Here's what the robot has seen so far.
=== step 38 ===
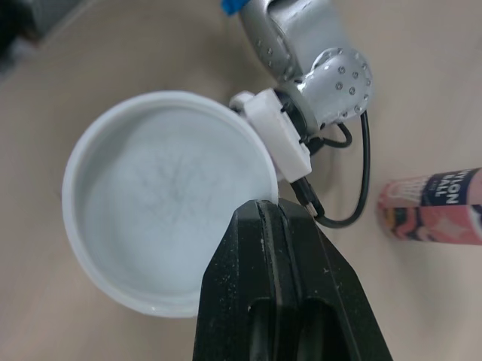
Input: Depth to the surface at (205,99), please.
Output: 9.6 cm.
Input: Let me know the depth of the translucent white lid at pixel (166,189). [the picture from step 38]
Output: 10.5 cm.
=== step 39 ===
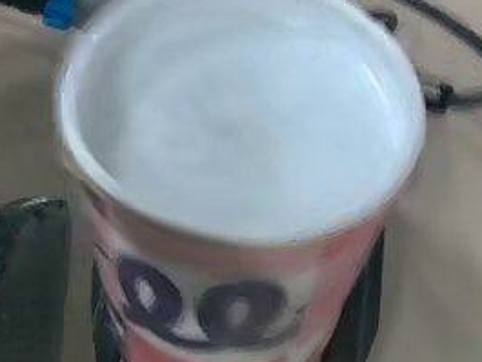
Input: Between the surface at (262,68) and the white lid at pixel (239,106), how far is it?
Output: 1.1 cm.
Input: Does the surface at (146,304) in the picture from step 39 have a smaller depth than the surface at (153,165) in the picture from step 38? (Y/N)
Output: N.
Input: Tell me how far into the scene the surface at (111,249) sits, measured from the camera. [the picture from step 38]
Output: 9.4 cm.
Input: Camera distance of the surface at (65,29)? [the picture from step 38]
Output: 21.9 cm.
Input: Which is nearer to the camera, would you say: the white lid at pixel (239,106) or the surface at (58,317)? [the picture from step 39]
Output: The surface at (58,317).
